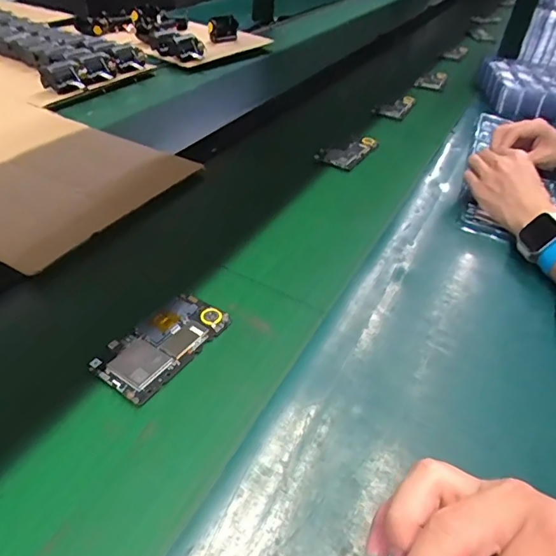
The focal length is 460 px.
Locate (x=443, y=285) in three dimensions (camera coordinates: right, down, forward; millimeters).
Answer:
(185, 9, 518)

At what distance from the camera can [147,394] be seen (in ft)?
1.266

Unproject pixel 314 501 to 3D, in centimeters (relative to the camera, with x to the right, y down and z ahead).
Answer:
(2.6, 16.0, 33.0)

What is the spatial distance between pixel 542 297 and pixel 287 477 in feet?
1.180

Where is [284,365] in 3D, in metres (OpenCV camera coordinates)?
(0.006, 0.084, 0.442)

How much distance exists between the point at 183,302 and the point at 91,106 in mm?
600

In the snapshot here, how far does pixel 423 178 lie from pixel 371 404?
41.2 cm

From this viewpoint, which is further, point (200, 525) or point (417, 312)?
point (417, 312)

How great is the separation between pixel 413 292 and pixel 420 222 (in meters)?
0.136

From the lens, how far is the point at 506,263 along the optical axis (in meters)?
0.551

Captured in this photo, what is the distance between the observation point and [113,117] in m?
0.926

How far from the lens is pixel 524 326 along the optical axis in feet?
1.572

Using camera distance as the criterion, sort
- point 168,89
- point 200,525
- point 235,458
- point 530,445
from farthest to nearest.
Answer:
1. point 168,89
2. point 530,445
3. point 235,458
4. point 200,525

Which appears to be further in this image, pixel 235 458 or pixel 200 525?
pixel 235 458

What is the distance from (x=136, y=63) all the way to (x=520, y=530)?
3.382 feet

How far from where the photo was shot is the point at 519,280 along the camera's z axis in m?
0.531

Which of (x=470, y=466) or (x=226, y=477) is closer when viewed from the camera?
(x=226, y=477)

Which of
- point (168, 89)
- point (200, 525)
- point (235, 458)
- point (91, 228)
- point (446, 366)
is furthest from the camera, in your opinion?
point (168, 89)

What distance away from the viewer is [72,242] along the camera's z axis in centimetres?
52.3

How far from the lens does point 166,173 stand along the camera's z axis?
2.142ft

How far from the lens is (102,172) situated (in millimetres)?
659

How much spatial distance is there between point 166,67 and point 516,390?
3.090 feet

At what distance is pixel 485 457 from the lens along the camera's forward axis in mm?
375
